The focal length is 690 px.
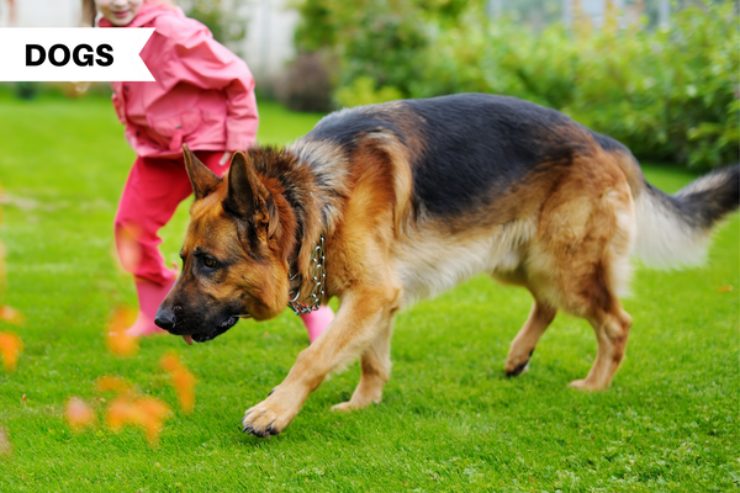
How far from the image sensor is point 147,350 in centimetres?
474

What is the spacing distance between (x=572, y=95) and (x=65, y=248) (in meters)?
9.47

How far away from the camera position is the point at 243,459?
3295 millimetres

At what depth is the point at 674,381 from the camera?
429 cm

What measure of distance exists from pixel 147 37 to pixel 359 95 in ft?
36.5

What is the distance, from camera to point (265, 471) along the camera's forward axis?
125 inches

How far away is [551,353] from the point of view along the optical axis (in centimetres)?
496

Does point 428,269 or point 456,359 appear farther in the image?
point 456,359

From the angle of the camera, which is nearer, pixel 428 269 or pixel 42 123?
pixel 428 269

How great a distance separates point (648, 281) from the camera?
21.8ft

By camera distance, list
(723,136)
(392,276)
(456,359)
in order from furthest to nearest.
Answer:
(723,136), (456,359), (392,276)

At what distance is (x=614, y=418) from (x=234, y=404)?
6.95 feet

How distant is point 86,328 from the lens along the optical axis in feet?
16.7

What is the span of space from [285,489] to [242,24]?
74.7 feet

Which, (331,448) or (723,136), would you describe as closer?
(331,448)

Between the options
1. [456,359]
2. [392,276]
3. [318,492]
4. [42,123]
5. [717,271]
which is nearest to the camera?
[318,492]

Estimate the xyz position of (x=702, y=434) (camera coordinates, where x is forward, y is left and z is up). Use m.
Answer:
(3.58, -1.72, -0.97)

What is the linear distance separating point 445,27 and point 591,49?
20.5ft

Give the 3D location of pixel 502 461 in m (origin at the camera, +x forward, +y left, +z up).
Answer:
(3.35, -0.64, -1.04)

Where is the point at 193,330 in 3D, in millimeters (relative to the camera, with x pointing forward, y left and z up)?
(3312, 845, -403)

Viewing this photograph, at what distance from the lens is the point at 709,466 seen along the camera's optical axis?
10.7 ft

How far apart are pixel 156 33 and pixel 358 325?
7.51 feet

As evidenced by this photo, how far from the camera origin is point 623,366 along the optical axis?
4629mm
